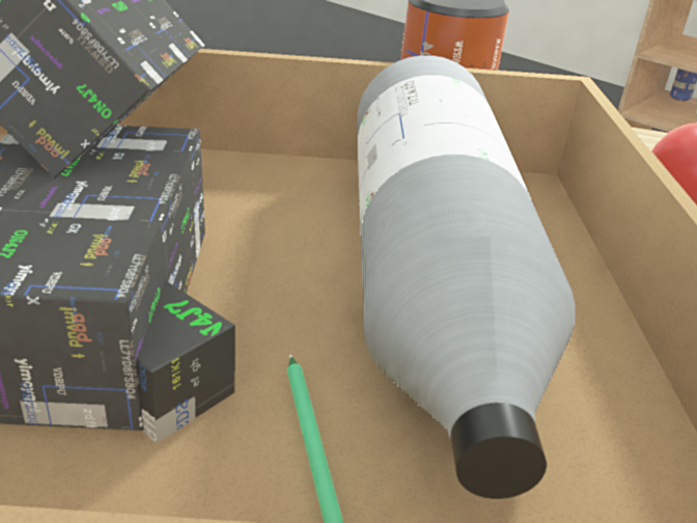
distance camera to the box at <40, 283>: 279mm
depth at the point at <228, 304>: 392mm
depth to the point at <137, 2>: 408mm
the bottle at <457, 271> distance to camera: 290mm
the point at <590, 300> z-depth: 426mm
